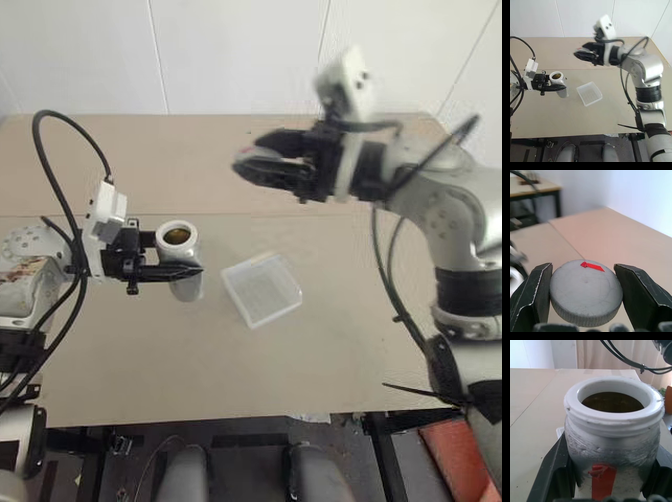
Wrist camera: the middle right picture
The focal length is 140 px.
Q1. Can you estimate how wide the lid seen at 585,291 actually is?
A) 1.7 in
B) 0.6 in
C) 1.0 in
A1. A)

